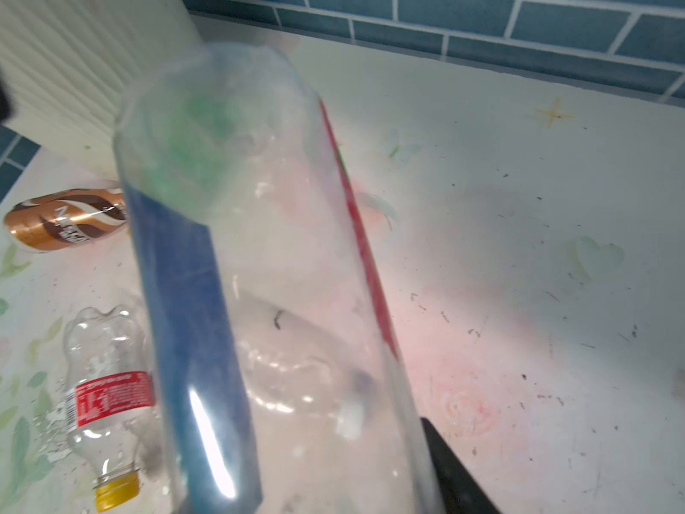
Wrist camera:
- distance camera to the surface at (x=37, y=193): 40.9 cm.
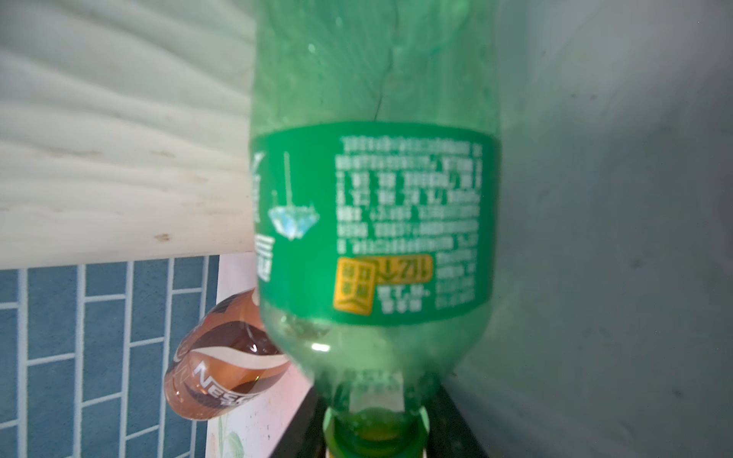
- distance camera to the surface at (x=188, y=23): 6.6 cm.
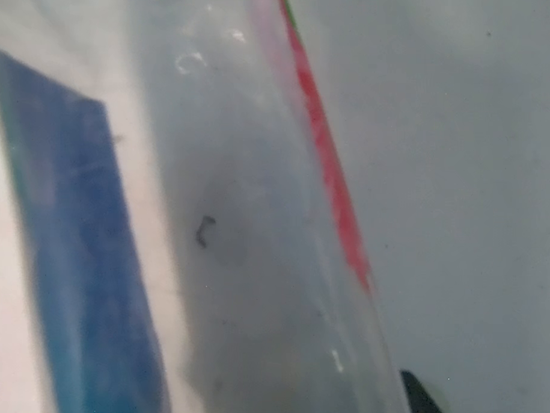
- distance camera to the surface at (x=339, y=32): 10.7 cm.
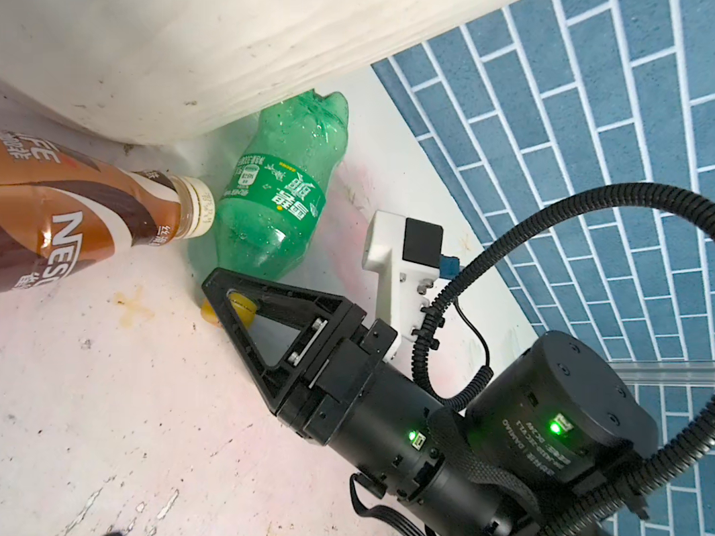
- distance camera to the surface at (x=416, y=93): 53.6 cm.
